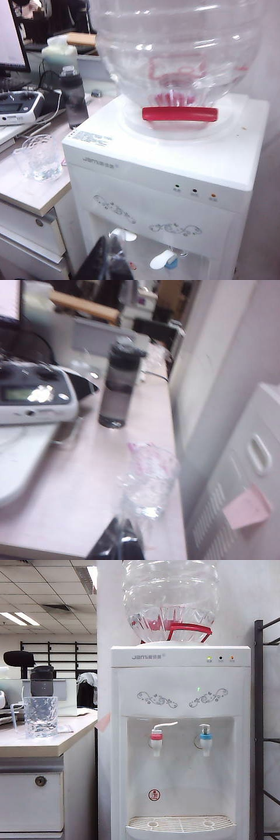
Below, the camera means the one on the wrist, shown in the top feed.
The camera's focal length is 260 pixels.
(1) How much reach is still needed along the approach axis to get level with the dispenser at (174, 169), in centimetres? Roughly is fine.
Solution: 22
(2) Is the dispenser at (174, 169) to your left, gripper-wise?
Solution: nope
